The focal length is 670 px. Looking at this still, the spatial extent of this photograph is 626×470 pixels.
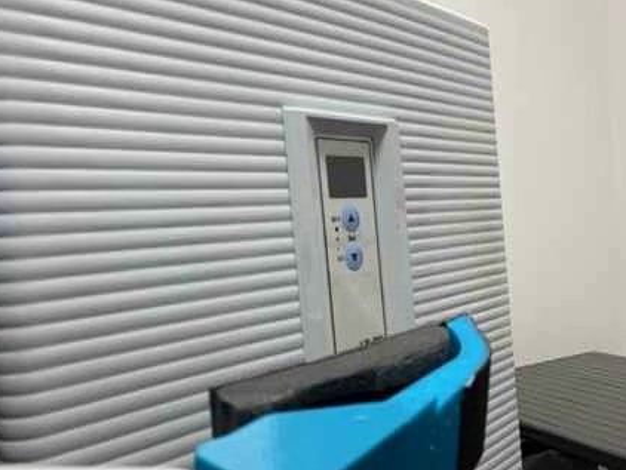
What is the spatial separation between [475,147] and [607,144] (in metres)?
0.69

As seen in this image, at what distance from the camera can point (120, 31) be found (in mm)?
245

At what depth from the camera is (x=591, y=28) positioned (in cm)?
99.0

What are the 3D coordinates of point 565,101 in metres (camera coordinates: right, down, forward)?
(0.370, -0.196, 0.961)

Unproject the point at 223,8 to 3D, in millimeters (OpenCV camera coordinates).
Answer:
(-36, -91, 275)

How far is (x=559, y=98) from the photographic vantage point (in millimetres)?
958

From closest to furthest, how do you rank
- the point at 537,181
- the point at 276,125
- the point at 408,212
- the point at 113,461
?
1. the point at 113,461
2. the point at 276,125
3. the point at 408,212
4. the point at 537,181

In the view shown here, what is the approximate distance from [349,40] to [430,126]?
0.242 ft

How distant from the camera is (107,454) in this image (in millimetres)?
235

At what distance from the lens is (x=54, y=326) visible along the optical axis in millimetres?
226

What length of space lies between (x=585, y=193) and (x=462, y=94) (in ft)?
2.15

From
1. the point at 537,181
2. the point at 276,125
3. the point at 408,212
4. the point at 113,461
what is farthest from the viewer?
the point at 537,181

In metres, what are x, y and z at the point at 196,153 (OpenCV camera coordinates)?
(-0.045, -0.031, 0.263)

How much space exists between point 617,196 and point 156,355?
93.9cm

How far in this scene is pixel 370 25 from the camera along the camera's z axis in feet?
1.11

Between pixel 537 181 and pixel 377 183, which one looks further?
pixel 537 181

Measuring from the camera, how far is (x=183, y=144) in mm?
259

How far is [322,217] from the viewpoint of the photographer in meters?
0.31

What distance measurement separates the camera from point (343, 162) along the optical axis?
32.0 centimetres

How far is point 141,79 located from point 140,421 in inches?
4.85

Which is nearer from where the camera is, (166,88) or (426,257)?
(166,88)

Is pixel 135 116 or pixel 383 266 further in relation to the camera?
pixel 383 266

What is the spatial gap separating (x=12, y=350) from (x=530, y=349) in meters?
0.81
